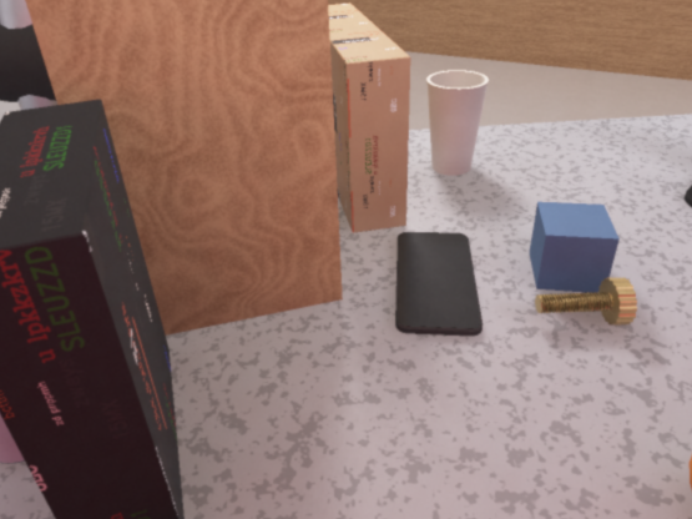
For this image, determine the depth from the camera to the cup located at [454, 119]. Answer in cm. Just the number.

65.8

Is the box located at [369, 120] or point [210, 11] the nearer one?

point [210, 11]

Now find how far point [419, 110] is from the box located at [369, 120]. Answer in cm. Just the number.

242.2

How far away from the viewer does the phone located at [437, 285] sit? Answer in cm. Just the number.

51.6

